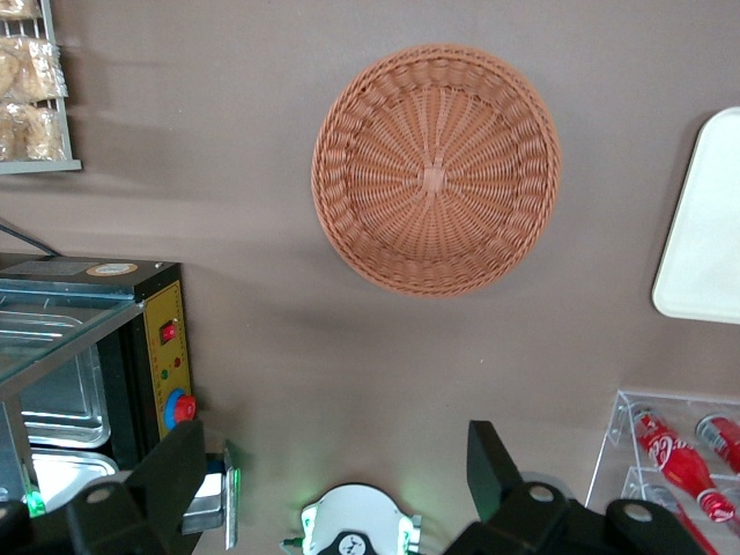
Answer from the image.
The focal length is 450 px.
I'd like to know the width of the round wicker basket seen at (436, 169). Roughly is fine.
288 millimetres

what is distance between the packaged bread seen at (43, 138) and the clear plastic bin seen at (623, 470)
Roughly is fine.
951 millimetres

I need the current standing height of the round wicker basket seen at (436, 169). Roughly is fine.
54 millimetres

